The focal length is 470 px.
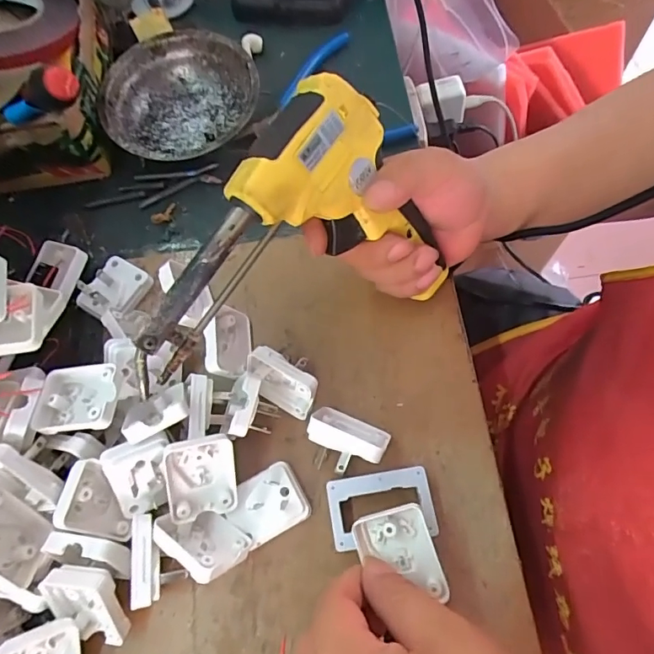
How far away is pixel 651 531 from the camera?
196mm

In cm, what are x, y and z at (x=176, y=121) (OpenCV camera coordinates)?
(-12.5, -17.1, 39.1)

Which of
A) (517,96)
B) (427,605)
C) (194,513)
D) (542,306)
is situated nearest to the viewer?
(427,605)

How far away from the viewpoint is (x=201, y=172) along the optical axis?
0.39 metres

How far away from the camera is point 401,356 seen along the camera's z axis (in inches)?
12.84

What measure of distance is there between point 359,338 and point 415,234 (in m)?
0.09

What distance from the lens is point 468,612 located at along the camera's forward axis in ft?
0.87

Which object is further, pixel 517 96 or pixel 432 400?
pixel 517 96

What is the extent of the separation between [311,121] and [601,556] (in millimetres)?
259

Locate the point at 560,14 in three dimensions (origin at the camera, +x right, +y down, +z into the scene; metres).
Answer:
(0.493, -0.659, 0.990)

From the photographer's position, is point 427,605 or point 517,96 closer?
point 427,605

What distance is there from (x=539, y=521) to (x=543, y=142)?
0.26 m

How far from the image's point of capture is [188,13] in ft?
1.54

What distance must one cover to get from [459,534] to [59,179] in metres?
0.41

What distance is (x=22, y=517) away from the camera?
27.0 centimetres

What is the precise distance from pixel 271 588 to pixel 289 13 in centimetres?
48.0

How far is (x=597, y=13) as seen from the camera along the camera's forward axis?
1004mm

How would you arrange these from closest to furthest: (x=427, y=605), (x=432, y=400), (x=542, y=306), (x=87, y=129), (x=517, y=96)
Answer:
(x=427, y=605) < (x=432, y=400) < (x=87, y=129) < (x=542, y=306) < (x=517, y=96)

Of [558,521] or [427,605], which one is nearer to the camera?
[427,605]

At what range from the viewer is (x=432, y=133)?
47.9 cm

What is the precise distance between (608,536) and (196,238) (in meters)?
0.33

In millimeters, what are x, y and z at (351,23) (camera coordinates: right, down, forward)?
(23, -280, 432)

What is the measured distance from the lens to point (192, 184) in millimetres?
393
